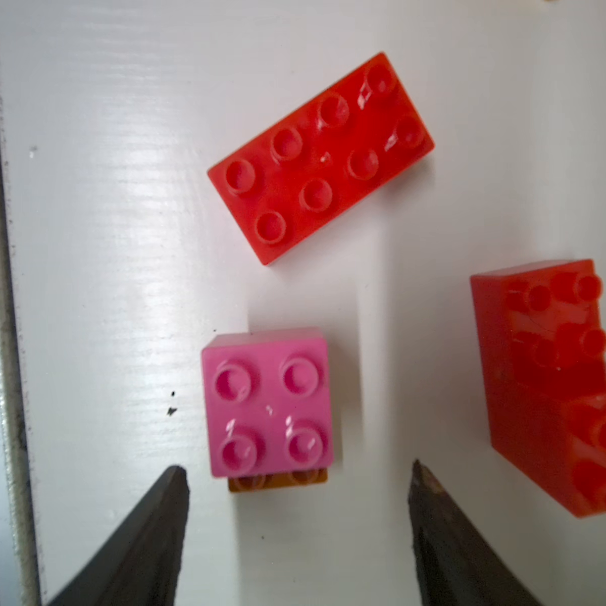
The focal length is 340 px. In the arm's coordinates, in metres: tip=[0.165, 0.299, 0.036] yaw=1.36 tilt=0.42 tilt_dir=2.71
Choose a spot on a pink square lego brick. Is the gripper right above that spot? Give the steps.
Pink square lego brick: at (265, 371)
Spot straight below the gripper: (292, 440)
Gap right in the picture ≈ -0.010 m
Gap up in the picture ≈ 0.034 m
Picture right, in the arm's axes = (cos(yaw), sin(yaw)) = (cos(1.36), sin(1.36)) = (0.209, 0.978)
Picture up, in the arm's axes = (-sin(yaw), cos(yaw)) = (-0.978, 0.209)
Move = gap right × picture right + gap up × picture up = -0.010 × (0.209, 0.978) + 0.034 × (-0.978, 0.209) = (-0.035, -0.003) m
Target = tip + move = (0.165, 0.299) + (-0.035, -0.003) = (0.130, 0.296) m
Distance to move = √((-0.035)² + (-0.003)²) = 0.035 m
Lined up (within 0.02 m)? 0.035 ≥ 0.02, so no
